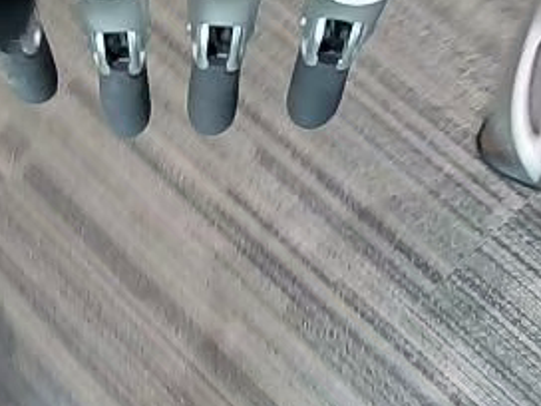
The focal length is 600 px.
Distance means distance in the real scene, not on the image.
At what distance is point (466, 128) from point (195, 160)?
271 mm

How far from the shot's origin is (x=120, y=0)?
128 millimetres

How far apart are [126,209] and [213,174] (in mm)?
115

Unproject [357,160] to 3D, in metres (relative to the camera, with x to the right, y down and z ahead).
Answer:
(0.084, -0.041, 0.633)

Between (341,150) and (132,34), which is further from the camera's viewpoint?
(341,150)

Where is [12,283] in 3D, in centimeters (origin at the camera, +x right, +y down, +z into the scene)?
(-33.0, 10.2, 72.5)

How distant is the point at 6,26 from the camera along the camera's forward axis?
0.200 ft

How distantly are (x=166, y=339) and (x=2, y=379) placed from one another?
244 mm

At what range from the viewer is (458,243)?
0.61 meters

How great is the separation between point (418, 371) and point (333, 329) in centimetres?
9.1

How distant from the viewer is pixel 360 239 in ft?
2.07

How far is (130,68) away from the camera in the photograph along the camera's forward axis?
0.15m

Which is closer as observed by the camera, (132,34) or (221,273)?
(132,34)

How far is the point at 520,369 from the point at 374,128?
0.27 metres

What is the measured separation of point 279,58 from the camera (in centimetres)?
65.8

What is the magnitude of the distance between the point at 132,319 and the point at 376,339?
27.7 cm

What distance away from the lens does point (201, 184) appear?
67.3 cm

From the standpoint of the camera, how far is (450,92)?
0.61 m

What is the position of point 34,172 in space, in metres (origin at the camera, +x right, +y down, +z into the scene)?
(-0.293, -0.040, 0.722)

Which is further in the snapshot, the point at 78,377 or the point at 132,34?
the point at 78,377

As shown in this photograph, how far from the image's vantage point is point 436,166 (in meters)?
0.62
